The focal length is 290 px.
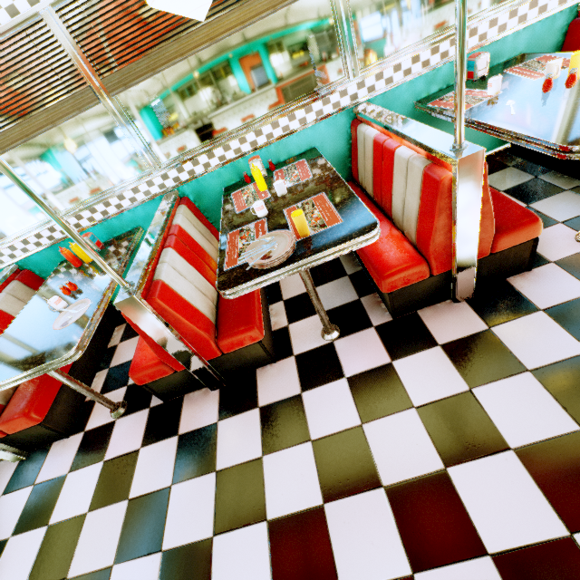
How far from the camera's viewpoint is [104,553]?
179cm

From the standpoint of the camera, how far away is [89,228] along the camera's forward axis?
3.04 m

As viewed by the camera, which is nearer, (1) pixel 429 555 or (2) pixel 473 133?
(1) pixel 429 555

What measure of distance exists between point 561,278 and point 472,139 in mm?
1851

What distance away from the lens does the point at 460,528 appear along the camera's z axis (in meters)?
1.32

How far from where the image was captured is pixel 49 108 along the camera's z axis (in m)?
2.34

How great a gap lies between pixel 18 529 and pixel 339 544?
7.82 ft

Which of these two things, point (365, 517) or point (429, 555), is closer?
point (429, 555)

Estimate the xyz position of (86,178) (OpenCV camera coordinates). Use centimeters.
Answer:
(-194, -107, 277)

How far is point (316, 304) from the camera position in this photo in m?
2.08

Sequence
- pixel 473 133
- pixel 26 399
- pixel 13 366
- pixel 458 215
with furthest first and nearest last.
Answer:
1. pixel 473 133
2. pixel 26 399
3. pixel 13 366
4. pixel 458 215

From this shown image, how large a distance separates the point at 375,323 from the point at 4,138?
341 cm

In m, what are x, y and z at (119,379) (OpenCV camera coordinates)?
(-1.70, 0.89, 2.89)

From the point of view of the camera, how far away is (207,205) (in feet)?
10.1

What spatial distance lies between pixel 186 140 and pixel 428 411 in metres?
2.93

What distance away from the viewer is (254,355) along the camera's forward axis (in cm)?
225

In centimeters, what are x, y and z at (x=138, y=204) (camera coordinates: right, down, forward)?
(-154, -87, 294)

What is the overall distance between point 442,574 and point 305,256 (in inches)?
61.7

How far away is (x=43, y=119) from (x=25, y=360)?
1941 mm

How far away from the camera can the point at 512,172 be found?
2.94 meters

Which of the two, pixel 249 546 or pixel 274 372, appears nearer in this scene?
pixel 249 546

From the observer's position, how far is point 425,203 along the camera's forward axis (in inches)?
68.9

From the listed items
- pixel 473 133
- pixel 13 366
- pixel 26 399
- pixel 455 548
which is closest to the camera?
pixel 455 548
